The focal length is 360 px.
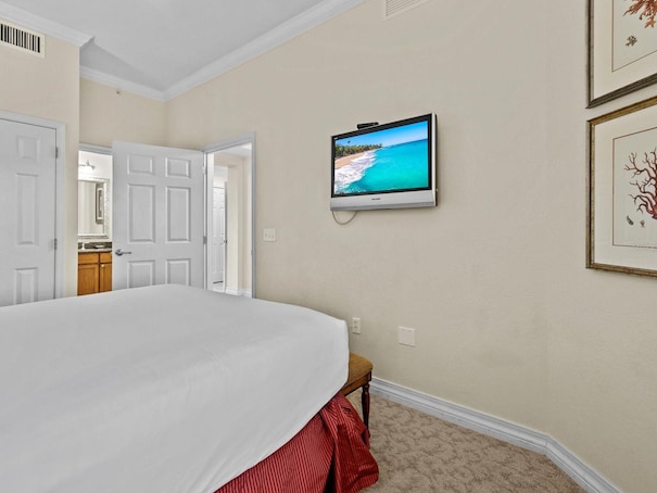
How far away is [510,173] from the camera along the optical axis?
197cm

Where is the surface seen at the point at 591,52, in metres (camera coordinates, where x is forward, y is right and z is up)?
(1.58, 1.15, 0.85)

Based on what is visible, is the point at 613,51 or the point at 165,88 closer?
the point at 613,51

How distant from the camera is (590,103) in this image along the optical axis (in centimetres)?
159

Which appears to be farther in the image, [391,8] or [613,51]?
[391,8]

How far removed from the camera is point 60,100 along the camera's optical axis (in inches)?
125

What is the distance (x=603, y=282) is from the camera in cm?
156

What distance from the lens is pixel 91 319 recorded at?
149cm

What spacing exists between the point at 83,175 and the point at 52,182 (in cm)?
176

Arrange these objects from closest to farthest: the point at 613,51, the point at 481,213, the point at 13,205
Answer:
the point at 613,51
the point at 481,213
the point at 13,205

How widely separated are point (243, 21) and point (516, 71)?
2240mm

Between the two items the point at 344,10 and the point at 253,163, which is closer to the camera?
the point at 344,10

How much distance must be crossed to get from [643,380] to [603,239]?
57cm

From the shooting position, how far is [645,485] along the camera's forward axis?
135cm

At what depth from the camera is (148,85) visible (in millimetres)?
4195

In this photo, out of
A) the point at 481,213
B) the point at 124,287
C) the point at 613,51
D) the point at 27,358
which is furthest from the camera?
the point at 124,287

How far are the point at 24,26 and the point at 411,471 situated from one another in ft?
14.0

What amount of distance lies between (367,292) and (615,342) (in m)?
1.43

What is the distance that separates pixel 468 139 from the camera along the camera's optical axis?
2130mm

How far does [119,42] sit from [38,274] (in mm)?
2216

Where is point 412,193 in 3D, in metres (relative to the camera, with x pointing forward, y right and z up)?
(2.27, 0.53, 0.33)

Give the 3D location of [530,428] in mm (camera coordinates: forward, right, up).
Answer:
(1915, 1071, -966)

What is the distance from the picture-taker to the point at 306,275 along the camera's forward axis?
298 cm
